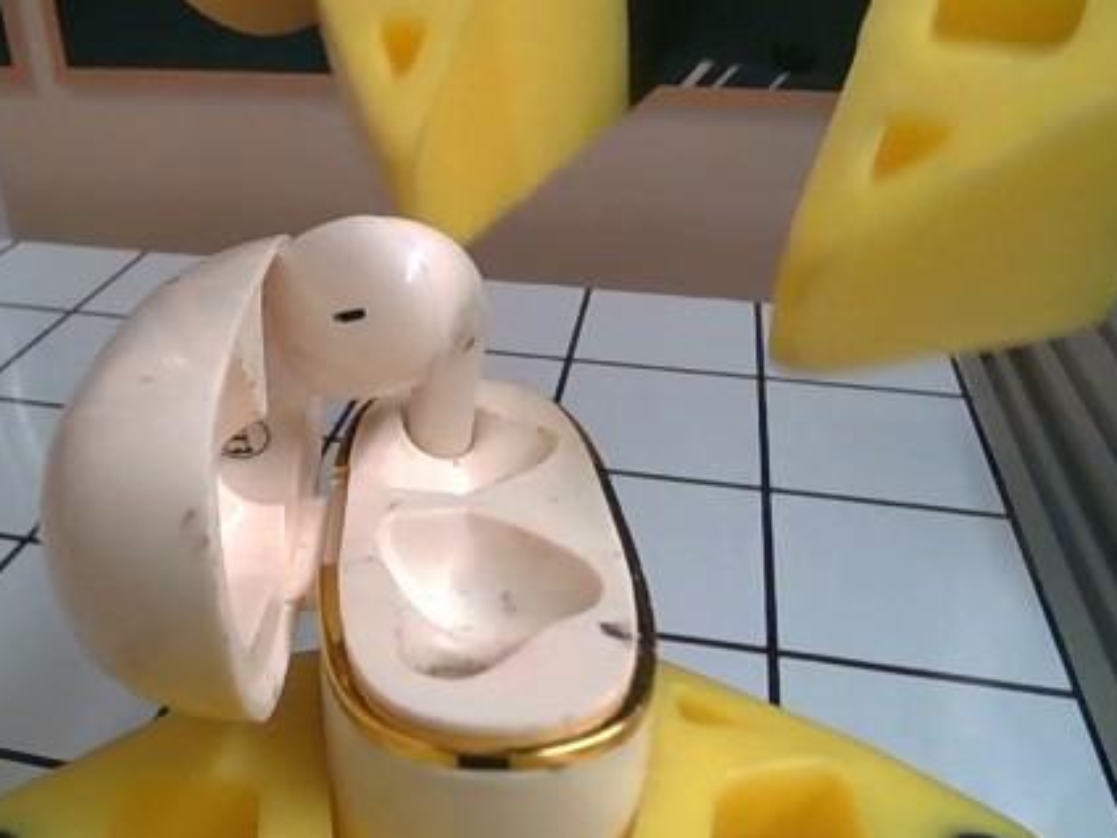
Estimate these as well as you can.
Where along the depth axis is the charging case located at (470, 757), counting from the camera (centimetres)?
5.9
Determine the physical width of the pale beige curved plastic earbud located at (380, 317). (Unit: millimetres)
19
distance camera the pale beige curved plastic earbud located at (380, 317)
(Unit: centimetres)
8.2
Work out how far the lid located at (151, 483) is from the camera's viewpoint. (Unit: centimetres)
6.5
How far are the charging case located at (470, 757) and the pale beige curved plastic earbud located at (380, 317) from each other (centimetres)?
3.5
